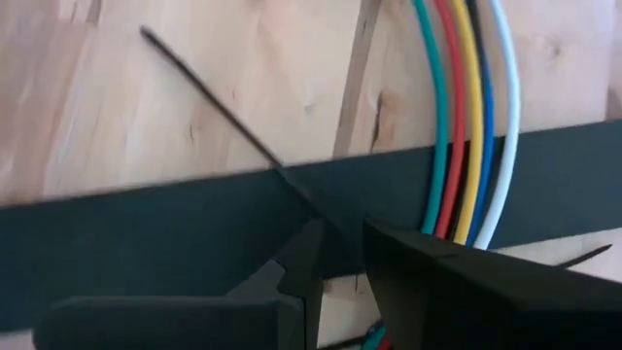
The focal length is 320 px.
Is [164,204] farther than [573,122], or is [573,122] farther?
[573,122]

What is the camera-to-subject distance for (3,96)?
134 mm

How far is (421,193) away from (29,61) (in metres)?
0.183

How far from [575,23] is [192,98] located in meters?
0.197

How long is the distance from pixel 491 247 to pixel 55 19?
22.2 centimetres

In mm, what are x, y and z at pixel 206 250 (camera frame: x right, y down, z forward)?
(-44, 31, 131)

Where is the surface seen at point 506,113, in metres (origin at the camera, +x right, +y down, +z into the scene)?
(0.096, -0.031, 0.153)

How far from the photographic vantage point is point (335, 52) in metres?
0.149

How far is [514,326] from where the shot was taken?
0.039 metres

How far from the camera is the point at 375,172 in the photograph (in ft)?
0.462

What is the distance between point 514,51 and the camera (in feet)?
0.515

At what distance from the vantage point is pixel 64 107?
0.446ft

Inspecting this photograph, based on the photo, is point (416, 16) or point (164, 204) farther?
point (416, 16)

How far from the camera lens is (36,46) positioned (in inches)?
5.42

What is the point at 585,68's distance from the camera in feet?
0.523

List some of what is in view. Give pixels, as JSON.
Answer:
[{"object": "thin black zip tie", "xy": [227, 114]}]

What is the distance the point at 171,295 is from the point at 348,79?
0.123 meters
